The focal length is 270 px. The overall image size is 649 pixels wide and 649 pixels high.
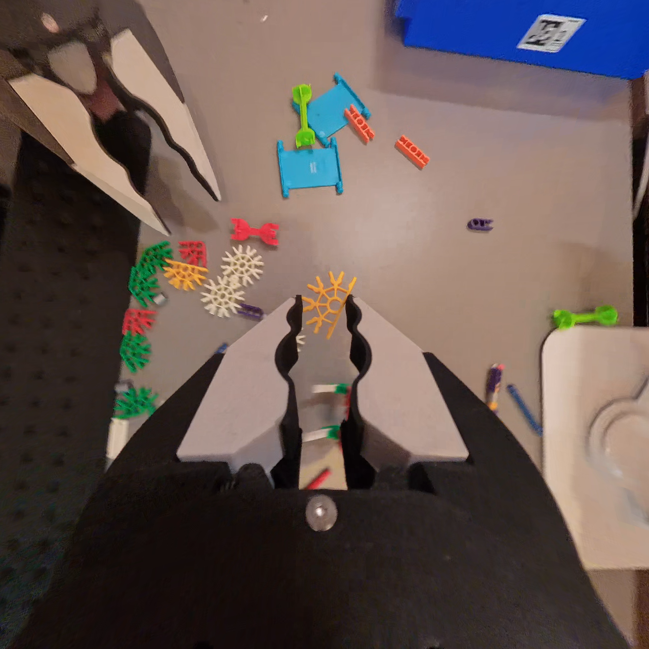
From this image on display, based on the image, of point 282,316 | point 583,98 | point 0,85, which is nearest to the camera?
point 282,316

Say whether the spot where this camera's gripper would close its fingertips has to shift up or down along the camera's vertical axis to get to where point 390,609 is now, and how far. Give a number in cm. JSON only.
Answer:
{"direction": "down", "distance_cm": 5.6}

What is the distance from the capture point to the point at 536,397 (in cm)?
26.9

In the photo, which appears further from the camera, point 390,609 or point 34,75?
point 34,75

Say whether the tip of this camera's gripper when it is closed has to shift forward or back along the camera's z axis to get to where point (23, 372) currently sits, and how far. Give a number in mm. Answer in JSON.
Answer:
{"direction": "forward", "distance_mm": 67}

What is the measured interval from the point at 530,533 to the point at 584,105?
444mm

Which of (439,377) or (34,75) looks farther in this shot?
(34,75)

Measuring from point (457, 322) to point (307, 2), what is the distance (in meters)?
0.366

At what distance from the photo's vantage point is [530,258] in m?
0.280

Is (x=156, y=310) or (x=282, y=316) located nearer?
(x=282, y=316)

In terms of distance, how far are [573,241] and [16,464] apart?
543 mm

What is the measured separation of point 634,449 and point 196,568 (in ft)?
1.284

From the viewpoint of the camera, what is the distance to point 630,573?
26.3 centimetres

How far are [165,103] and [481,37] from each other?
310 millimetres

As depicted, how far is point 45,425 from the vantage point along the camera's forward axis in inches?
8.57

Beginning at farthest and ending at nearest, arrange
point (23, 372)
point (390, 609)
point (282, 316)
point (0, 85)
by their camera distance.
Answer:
point (23, 372) > point (0, 85) > point (282, 316) > point (390, 609)

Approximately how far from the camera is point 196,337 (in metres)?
0.251

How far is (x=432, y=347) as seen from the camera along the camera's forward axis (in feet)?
0.873

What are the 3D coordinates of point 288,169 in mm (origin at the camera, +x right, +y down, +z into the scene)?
(-35, -153, 267)

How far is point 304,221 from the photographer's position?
0.267 m

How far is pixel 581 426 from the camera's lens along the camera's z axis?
266 mm

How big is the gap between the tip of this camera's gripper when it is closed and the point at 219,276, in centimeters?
14.6

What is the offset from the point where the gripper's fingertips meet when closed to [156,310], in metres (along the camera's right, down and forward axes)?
(-0.155, 0.002, 0.098)

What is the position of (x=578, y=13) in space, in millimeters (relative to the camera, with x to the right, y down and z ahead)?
(227, -278, 244)

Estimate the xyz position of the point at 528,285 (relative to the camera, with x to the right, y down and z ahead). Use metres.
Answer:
(0.208, -0.039, 0.277)

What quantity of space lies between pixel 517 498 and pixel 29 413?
32.1 cm

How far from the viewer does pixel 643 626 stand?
0.854 ft
